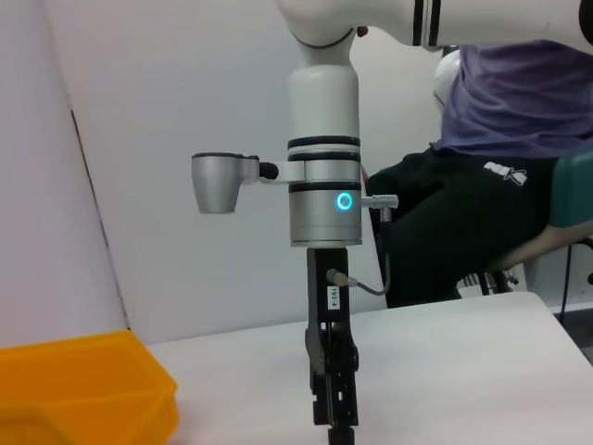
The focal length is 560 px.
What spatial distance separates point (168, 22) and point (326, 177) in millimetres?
488

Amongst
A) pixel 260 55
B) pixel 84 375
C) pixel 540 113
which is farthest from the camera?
pixel 540 113

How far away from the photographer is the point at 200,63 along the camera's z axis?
2.610 ft

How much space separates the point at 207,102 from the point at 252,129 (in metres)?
0.075

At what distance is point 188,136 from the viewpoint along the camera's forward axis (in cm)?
81.7

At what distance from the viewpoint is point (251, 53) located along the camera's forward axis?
78.3 centimetres

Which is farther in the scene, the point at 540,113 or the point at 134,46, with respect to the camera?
the point at 540,113

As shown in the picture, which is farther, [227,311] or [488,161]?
[488,161]

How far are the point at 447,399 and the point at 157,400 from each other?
0.872 feet

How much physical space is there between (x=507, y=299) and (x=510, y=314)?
0.164ft

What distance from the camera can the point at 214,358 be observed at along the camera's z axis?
0.762 meters

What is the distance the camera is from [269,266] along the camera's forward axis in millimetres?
836

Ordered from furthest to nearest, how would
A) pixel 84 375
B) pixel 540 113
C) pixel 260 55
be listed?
pixel 540 113 → pixel 260 55 → pixel 84 375

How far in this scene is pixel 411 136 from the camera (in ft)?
6.874

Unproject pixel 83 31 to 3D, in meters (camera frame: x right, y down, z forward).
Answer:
(-0.292, -0.275, 0.808)

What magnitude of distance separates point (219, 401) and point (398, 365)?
202 millimetres

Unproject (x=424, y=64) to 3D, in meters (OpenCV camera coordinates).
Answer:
(0.488, -0.580, 2.053)

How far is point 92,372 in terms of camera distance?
0.544 m

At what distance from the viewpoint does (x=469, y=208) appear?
1015 millimetres

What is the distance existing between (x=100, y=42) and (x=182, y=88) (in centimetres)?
13.3

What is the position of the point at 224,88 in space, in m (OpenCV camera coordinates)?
(-0.092, -0.192, 0.797)

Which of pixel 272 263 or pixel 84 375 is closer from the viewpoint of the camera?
pixel 84 375

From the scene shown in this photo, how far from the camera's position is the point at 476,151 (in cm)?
111.0
